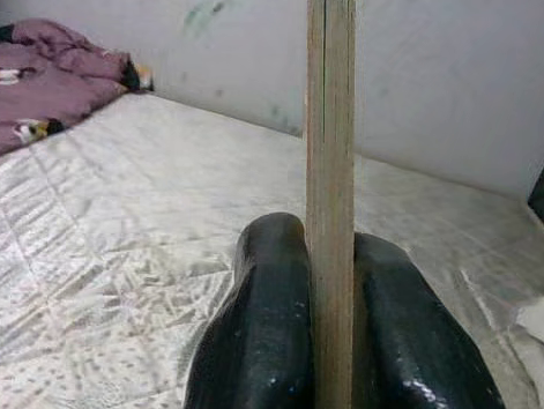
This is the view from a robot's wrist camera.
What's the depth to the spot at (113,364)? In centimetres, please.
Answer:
57.9 centimetres
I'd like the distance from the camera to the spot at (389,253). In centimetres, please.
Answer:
7.9 centimetres
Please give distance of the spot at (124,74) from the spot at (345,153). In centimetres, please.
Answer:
151.9 centimetres
